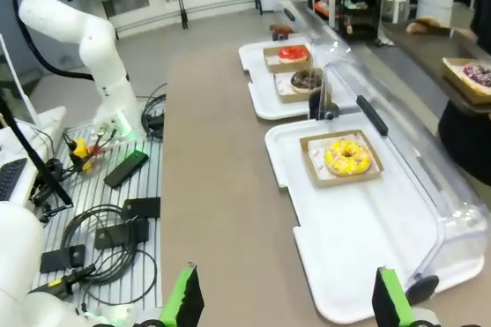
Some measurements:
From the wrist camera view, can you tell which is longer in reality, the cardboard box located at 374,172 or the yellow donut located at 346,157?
the cardboard box

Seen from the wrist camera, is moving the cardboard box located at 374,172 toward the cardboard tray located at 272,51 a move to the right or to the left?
left

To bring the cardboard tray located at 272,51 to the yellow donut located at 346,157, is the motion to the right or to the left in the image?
right

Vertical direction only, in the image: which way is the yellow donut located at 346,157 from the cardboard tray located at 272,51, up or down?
down

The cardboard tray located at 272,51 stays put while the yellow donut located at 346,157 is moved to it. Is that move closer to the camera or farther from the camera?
farther

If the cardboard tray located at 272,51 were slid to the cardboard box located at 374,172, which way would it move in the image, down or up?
down

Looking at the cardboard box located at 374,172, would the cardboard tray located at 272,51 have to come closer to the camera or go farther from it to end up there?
closer

